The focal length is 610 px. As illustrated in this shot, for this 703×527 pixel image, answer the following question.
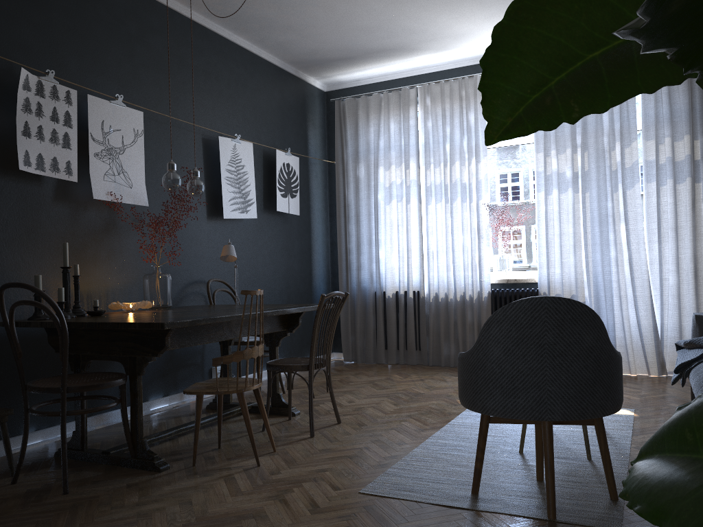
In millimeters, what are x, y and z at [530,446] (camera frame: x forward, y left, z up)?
(3118, -916, -887)

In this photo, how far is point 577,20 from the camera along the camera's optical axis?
440 mm

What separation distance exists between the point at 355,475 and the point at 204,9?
373 centimetres

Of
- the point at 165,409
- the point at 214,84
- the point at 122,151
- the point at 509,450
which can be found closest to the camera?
the point at 509,450

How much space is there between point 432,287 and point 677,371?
2685 millimetres

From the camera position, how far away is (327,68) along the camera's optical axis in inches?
241

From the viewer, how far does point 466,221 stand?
578 cm

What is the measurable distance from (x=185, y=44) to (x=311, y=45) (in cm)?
126

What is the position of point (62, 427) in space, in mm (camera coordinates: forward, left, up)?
(2669, 1266, -678)

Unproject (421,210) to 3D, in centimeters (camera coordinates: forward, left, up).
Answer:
(600, -69, 62)

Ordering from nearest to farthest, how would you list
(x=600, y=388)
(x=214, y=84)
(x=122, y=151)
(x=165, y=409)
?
(x=600, y=388) → (x=122, y=151) → (x=165, y=409) → (x=214, y=84)

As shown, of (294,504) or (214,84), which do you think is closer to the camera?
(294,504)

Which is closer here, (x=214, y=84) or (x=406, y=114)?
(x=214, y=84)

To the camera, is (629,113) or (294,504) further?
(629,113)

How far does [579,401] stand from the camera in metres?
2.20

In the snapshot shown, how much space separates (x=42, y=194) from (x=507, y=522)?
3033 mm

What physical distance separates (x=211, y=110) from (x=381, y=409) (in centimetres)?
273

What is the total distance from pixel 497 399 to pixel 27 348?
2.63 meters

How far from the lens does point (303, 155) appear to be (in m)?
6.01

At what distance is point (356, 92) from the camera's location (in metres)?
6.53

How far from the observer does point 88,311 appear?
3.32 metres

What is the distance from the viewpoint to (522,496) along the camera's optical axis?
95.5 inches

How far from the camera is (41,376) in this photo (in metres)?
3.50
